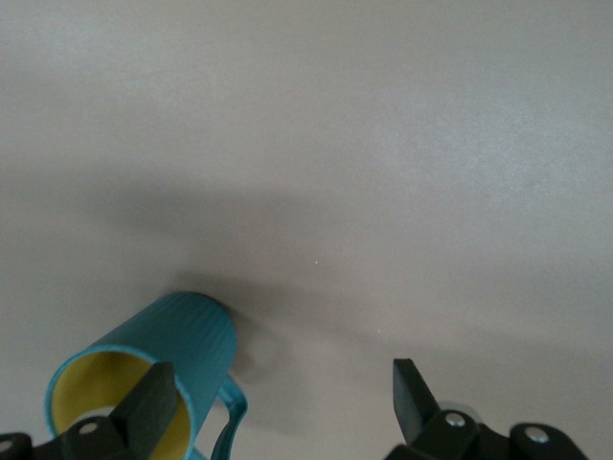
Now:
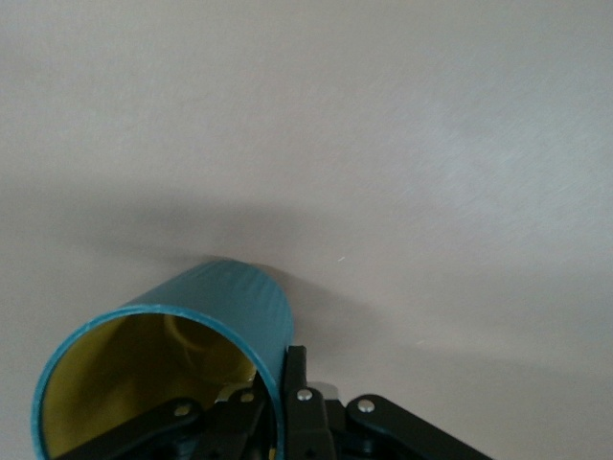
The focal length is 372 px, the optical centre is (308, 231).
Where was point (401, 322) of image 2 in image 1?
[364, 312]
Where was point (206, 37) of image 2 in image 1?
[208, 79]
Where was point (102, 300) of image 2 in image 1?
[123, 290]
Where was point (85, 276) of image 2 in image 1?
[109, 270]
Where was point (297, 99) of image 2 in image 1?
[281, 131]
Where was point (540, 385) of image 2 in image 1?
[474, 364]
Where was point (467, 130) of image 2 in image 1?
[419, 160]
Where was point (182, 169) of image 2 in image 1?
[188, 186]
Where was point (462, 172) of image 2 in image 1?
[414, 193]
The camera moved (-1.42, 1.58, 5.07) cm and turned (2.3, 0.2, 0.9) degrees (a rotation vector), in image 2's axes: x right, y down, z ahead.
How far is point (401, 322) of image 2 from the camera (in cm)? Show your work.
Match in image 1: (364, 312)
Lens distortion: small
Corrected for the turn = (364, 312) rotated by (-2.3, -0.2, -0.9) degrees = (365, 327)
Disparity in x = 365 − 401 = -36 px
Pixels from centre = 365 − 308 = 57 px
Depth = (focal length × move right − pixels from centre × move ahead) / disparity = (372 × (-1.42) − 57 × 5.07) / (-36) = (-528.24 − 288.99) / (-36) = -817.23 / (-36) = 22.7 cm
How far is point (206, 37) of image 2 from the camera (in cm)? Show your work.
Match in image 1: (208, 79)
Lens distortion: small
Corrected for the turn = (208, 79) rotated by (-2.3, -0.2, -0.9) degrees = (206, 98)
Disparity in y = 98 − 37 = 61 px
Pixels from centre = 98 − 231 = -133 px
Depth = (focal length × move down − pixels from centre × move ahead) / disparity = (372 × 1.58 − (-133) × 5.07) / 61 = (587.76 − (-674.31)) / 61 = 1262.07 / 61 = 20.7 cm
